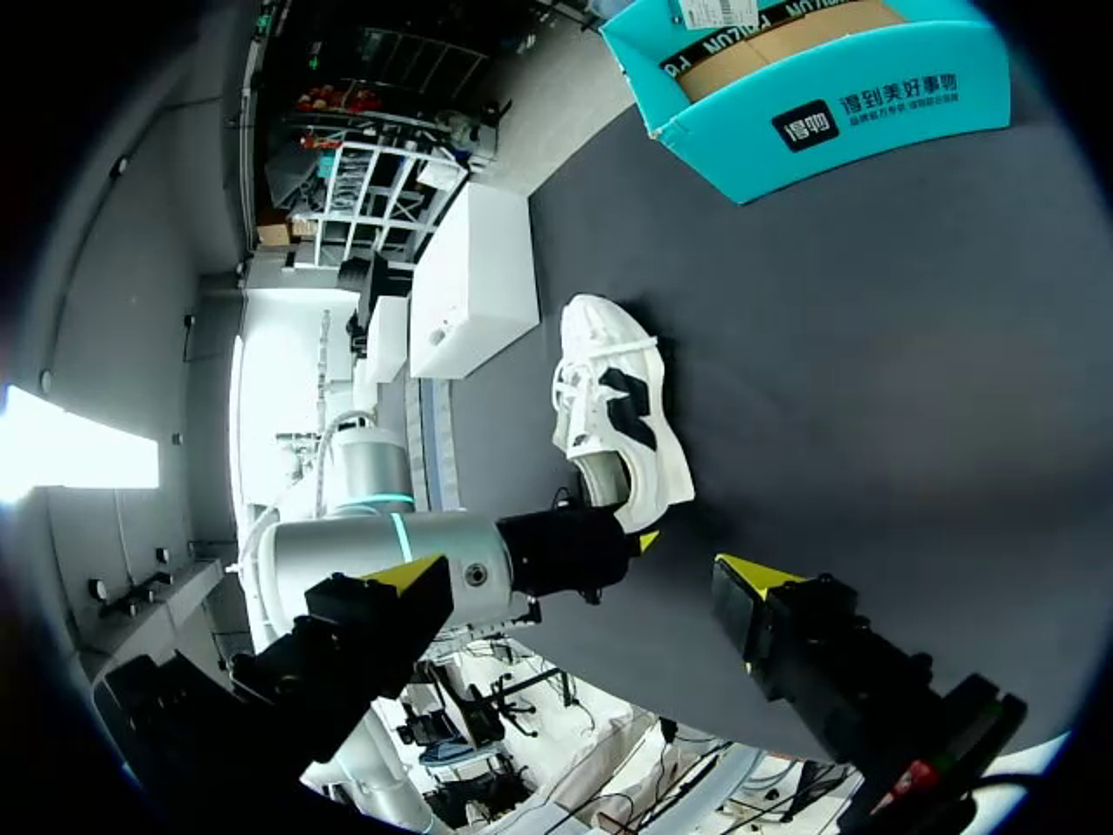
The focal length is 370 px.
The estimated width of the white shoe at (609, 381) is 12.4 centimeters.
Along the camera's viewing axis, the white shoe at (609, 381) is 39.4 centimeters out.
